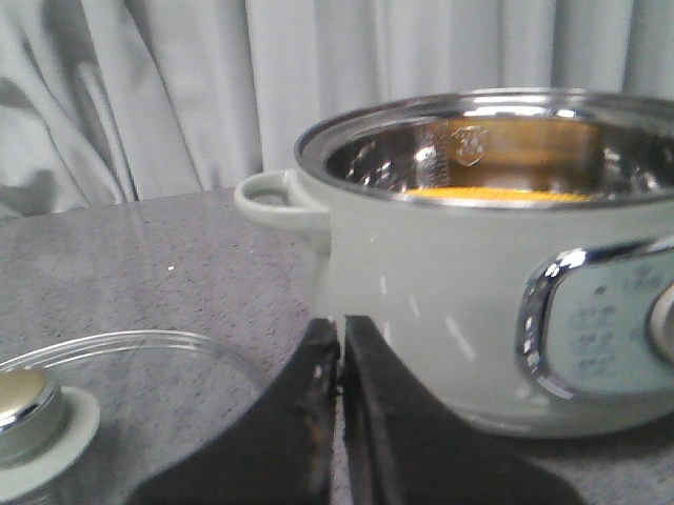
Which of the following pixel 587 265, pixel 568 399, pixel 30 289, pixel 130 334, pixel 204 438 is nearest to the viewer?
pixel 587 265

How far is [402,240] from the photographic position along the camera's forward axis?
22.3 centimetres

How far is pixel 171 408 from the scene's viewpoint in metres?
0.318

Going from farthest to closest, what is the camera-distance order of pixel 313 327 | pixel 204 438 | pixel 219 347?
pixel 219 347 > pixel 204 438 > pixel 313 327

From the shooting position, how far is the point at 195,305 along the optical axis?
16.72 inches

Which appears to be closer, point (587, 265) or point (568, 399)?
point (587, 265)

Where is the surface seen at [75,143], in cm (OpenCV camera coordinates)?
(-31.6, -10.6, 63.0)

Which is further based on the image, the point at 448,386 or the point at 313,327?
the point at 448,386

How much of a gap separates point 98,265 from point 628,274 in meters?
0.465

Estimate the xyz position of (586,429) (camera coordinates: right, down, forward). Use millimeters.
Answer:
(114, 91, 240)

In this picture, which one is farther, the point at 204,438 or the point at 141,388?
the point at 141,388

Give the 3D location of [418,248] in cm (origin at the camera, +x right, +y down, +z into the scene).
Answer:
(3.4, 0.7, 22.0)

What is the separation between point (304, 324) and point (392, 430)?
1.057ft

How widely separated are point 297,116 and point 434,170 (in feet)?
0.977

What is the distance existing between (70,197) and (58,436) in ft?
1.567

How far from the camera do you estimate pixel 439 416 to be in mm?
72

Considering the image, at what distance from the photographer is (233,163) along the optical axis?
678mm

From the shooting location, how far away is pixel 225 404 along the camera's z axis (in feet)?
1.037

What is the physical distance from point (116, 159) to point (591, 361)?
59.6cm

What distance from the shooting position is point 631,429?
0.269 m

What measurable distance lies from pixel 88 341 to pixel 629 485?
1.167 feet

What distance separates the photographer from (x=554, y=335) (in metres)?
0.209

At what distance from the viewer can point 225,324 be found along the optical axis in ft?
1.296
